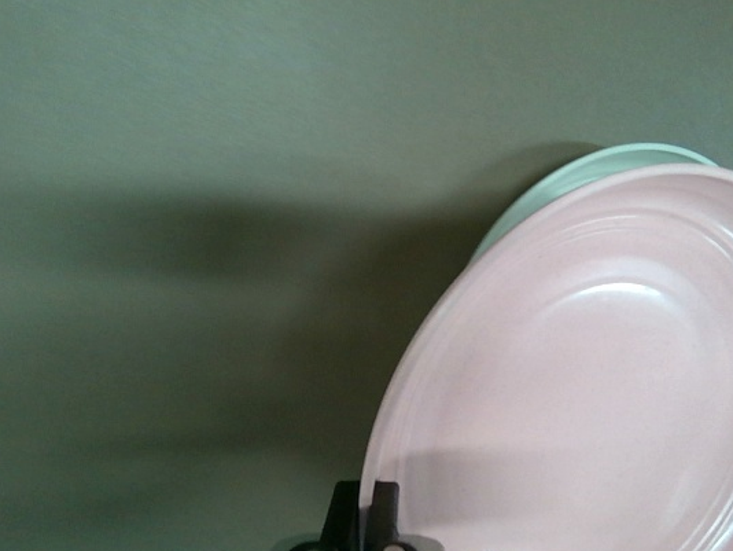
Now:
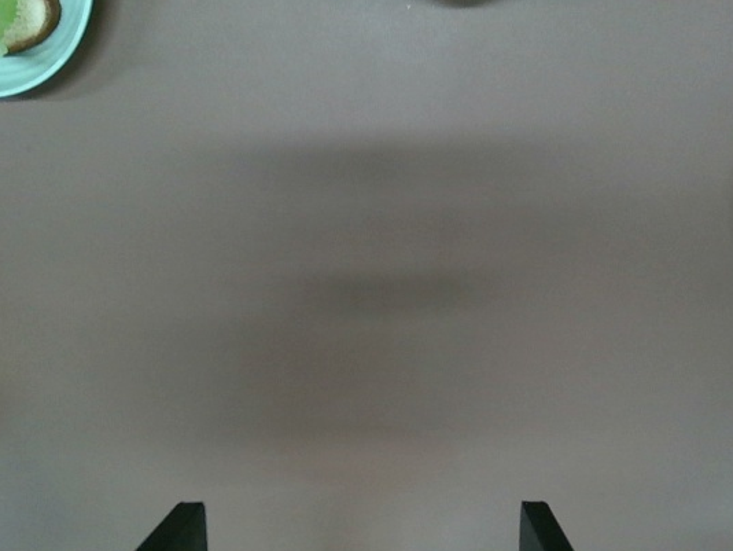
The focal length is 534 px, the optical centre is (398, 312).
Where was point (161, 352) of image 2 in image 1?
out of view
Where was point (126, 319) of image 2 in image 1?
out of view
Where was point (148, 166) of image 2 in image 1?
out of view
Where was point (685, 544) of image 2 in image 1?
out of view
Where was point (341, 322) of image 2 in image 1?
out of view
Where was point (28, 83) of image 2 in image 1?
out of view
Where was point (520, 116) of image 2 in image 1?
out of view
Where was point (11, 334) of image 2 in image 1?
out of view
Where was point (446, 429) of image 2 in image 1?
out of view
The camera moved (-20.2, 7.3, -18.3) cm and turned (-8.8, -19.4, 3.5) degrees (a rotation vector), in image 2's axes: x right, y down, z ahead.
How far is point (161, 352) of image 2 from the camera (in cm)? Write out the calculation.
In image 1: out of view, so can't triangulate
Depth by eye: about 48.6 cm
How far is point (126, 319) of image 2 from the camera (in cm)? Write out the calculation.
In image 1: out of view, so can't triangulate
Depth by eye: about 47.2 cm
